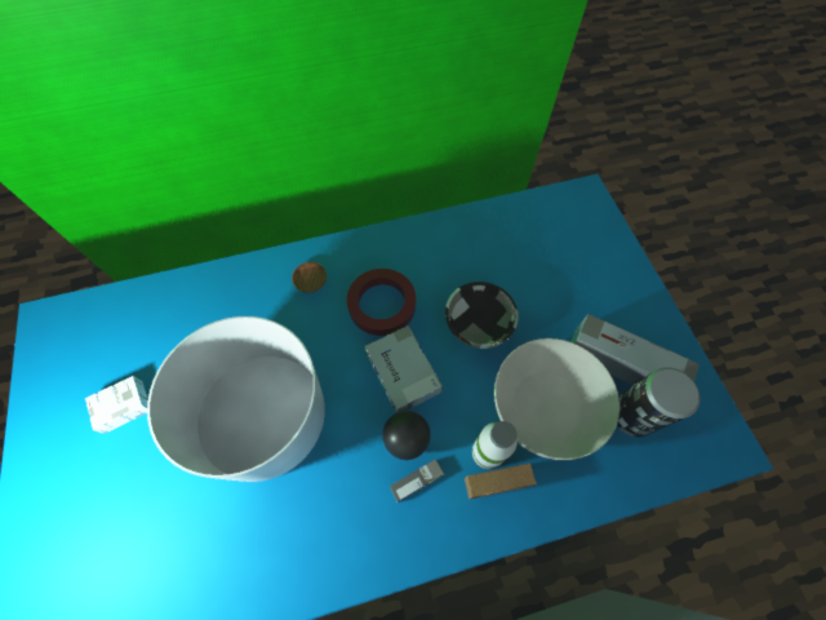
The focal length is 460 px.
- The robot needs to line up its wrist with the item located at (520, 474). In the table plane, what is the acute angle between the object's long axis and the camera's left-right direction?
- 11°
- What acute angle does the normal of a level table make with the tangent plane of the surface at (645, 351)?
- 90°
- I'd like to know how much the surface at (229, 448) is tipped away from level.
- 0°
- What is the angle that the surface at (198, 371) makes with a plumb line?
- 4°
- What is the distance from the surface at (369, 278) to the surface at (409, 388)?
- 8 in
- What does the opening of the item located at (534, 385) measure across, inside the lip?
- 7 in
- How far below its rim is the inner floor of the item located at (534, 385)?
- 2 in
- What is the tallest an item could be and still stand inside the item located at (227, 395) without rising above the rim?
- 5 in
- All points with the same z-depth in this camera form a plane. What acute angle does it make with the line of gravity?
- 64°
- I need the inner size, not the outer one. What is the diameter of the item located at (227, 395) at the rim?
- 8 in
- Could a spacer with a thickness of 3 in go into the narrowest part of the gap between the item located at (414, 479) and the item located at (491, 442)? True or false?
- False
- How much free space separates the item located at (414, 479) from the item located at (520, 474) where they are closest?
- 1 in
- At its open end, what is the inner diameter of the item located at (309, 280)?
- 2 in
